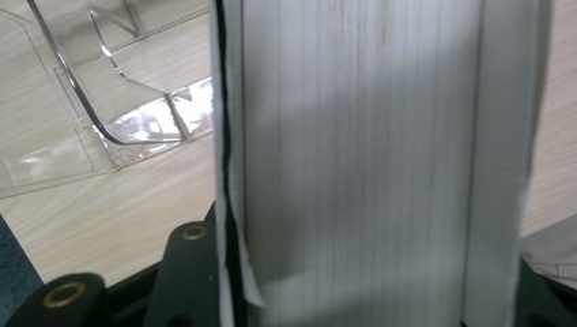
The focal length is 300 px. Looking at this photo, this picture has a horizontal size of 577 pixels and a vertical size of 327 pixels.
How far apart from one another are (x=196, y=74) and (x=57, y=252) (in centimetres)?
21.5

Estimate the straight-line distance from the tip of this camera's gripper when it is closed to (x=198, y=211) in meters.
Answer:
0.195

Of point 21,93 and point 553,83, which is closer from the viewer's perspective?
point 21,93

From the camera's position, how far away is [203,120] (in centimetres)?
26.9

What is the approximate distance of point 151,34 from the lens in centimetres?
25.9

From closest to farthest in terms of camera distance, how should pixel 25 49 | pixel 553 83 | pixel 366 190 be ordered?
pixel 366 190
pixel 25 49
pixel 553 83

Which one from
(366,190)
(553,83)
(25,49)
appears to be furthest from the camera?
(553,83)

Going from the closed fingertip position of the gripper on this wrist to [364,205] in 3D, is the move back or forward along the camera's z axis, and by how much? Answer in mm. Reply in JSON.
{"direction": "back", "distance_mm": 53}

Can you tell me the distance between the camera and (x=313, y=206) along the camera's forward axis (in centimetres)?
6.1

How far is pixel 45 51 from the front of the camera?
25.5 centimetres

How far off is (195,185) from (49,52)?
0.557ft

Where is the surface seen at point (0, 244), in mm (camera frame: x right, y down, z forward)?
(-785, 220, 801)

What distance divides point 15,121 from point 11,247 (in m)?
0.793

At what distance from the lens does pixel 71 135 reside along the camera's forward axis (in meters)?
0.264

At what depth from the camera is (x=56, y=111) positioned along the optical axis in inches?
10.28

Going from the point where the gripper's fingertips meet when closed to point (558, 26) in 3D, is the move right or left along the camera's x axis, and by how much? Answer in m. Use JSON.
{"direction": "right", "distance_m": 0.239}

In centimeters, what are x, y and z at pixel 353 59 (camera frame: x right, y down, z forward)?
(1.3, -2.0, 5.8)

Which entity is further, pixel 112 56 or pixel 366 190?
pixel 112 56

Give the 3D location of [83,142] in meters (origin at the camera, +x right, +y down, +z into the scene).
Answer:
(-0.186, -0.020, 0.266)

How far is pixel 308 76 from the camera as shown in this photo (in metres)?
0.058

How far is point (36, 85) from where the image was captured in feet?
0.845

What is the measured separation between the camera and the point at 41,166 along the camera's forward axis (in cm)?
26.6

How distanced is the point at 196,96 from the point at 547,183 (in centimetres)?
35.0

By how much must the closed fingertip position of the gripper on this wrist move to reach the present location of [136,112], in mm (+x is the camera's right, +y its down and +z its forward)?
(-147, -54, 152)

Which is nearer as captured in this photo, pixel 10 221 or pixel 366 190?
pixel 366 190

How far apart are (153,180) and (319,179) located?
25.2cm
